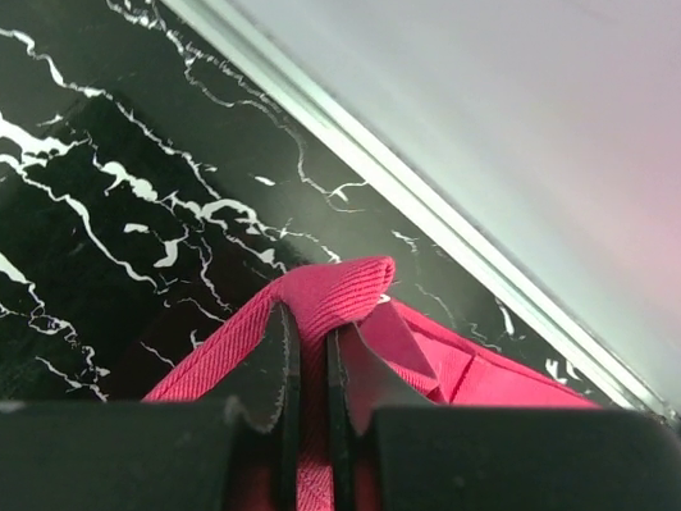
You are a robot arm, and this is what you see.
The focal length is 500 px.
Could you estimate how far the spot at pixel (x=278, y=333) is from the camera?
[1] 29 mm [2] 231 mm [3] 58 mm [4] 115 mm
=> [4] 115 mm
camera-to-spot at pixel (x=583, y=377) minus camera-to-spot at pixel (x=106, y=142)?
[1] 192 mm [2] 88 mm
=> [2] 88 mm
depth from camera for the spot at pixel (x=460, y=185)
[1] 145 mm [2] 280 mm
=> [2] 280 mm
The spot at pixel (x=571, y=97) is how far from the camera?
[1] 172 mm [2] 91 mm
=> [1] 172 mm
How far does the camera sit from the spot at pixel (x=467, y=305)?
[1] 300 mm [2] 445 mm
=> [1] 300 mm
